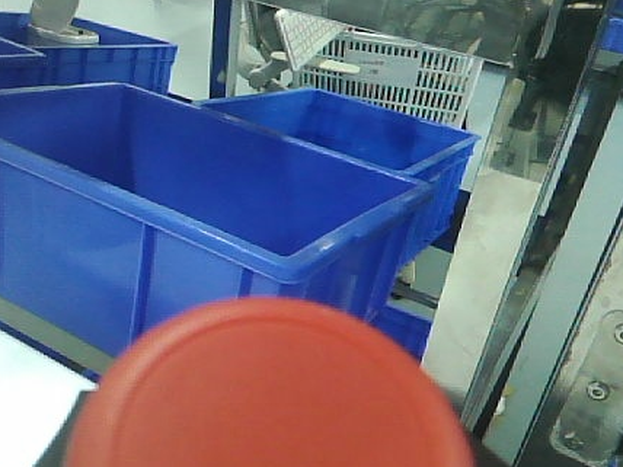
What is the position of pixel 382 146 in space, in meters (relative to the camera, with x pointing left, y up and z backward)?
(-0.119, 0.148, -1.244)

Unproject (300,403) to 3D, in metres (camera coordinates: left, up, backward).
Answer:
(0.001, -0.018, -0.076)

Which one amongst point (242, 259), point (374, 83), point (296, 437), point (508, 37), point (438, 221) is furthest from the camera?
point (374, 83)

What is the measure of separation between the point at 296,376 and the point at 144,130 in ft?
3.02

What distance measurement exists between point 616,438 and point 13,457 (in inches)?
16.24

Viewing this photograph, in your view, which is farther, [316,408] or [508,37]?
[508,37]

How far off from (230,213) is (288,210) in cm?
8.4

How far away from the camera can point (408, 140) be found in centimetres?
122.6

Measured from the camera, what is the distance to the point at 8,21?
1335 mm

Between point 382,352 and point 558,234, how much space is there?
1.10 metres

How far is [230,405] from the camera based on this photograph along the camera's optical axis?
0.243ft

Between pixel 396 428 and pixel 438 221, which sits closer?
pixel 396 428

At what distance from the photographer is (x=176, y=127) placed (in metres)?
0.93

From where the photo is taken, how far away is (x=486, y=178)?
0.43m

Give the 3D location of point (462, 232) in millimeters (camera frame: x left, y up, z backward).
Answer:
(-92, 1, -452)

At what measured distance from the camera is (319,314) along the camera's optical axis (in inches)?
3.27

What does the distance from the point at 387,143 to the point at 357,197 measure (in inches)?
16.66

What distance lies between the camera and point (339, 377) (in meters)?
0.08

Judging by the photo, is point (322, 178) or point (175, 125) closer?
point (322, 178)

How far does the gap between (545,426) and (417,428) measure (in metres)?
0.48

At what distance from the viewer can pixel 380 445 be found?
2.97 inches

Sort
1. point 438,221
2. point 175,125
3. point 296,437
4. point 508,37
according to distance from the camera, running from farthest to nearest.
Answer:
point 438,221, point 175,125, point 508,37, point 296,437

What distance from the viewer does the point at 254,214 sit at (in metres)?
0.90
